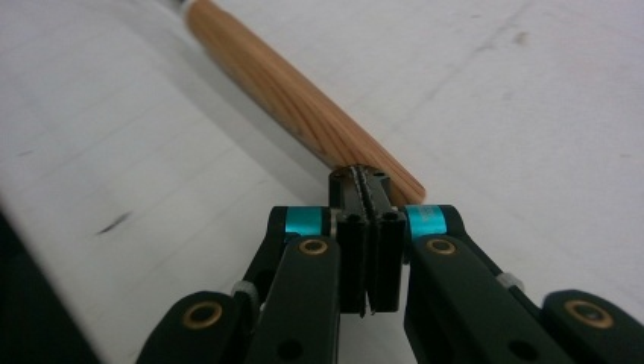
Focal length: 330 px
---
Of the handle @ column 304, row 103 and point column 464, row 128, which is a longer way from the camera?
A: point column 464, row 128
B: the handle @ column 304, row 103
A
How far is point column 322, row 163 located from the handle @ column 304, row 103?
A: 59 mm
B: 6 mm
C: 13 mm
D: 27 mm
D
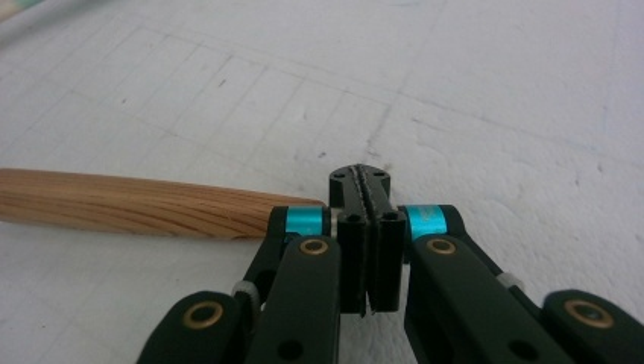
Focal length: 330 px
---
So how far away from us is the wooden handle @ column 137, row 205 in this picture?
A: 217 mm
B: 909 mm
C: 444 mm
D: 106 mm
D
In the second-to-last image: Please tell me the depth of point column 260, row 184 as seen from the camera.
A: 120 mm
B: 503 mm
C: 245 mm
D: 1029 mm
A
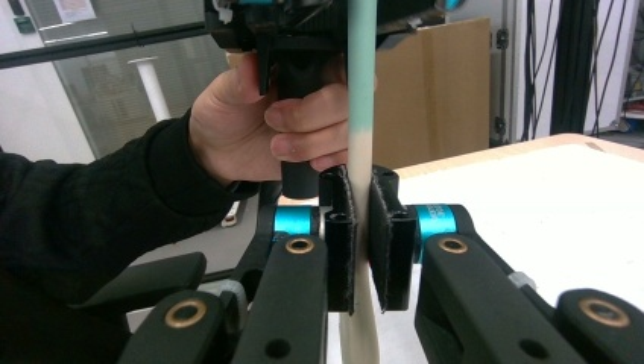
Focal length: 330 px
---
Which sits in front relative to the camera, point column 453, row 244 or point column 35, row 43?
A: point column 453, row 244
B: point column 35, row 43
A
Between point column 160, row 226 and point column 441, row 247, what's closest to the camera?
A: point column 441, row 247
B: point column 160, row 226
A
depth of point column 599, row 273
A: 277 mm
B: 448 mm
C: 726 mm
A
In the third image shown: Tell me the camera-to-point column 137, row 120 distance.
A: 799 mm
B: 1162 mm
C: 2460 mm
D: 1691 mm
C
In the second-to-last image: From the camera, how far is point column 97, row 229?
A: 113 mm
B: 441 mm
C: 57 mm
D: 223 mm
A
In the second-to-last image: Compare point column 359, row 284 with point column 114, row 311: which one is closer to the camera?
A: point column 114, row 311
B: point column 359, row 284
B
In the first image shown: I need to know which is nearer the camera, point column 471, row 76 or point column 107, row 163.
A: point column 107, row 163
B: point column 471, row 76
A
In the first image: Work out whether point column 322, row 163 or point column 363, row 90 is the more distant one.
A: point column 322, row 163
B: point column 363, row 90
B
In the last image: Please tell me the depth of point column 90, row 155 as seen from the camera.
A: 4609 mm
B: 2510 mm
B
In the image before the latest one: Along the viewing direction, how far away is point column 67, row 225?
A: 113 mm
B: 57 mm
A
